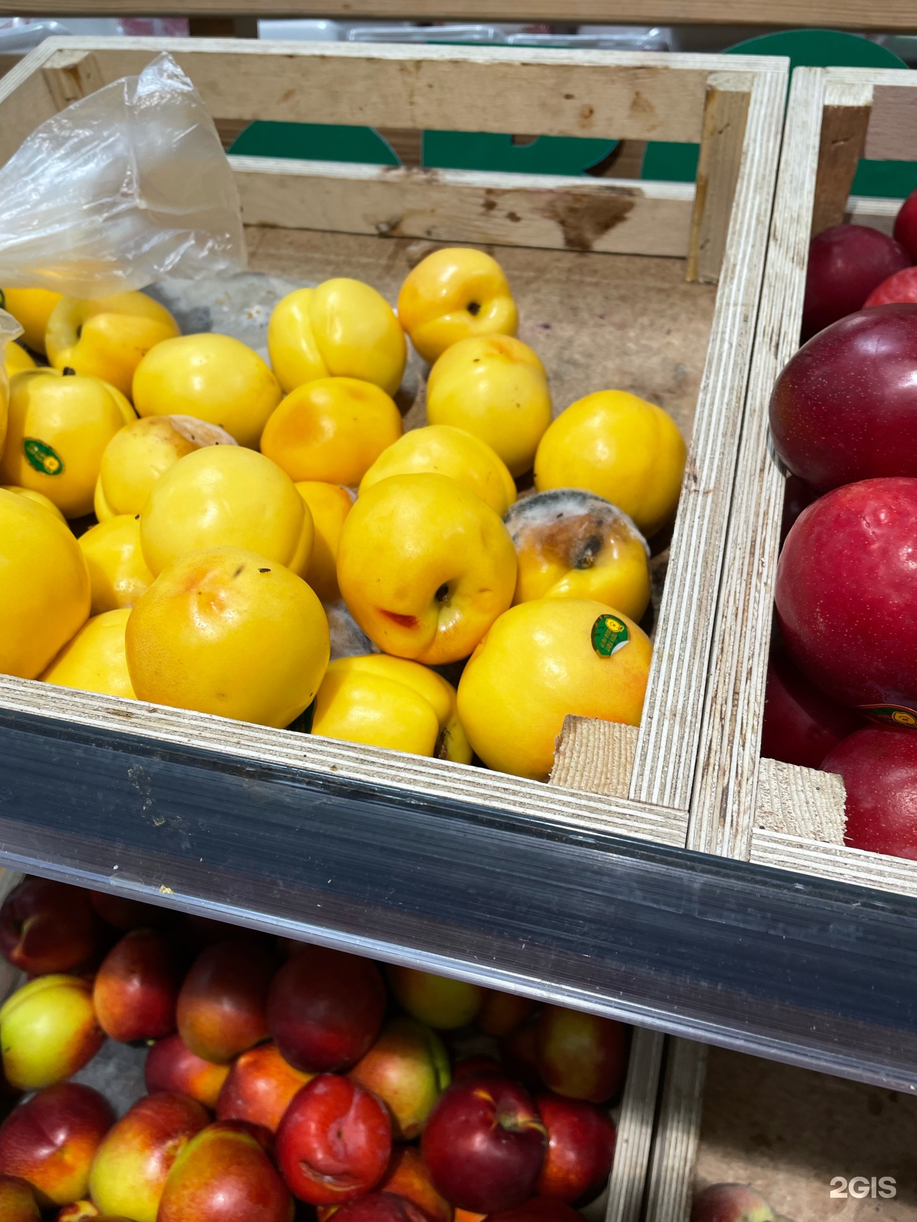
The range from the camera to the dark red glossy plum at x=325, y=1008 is 19.8 inches.
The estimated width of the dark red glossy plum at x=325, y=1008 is 2.1 inches.
